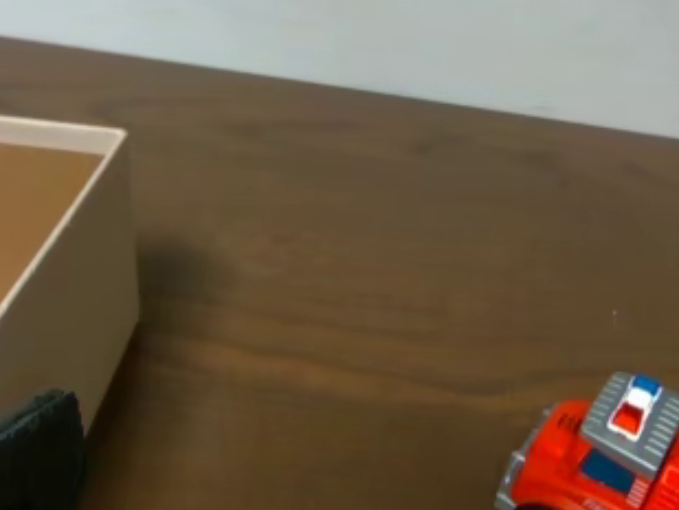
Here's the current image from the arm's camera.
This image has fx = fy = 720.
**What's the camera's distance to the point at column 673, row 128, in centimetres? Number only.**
58.5

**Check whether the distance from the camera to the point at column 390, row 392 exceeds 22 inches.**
No.

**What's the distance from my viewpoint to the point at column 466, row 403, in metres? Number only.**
0.327

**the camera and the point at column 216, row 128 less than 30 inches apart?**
Yes.

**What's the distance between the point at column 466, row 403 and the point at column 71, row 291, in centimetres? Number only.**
17.4

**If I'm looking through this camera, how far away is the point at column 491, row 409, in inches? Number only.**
12.7

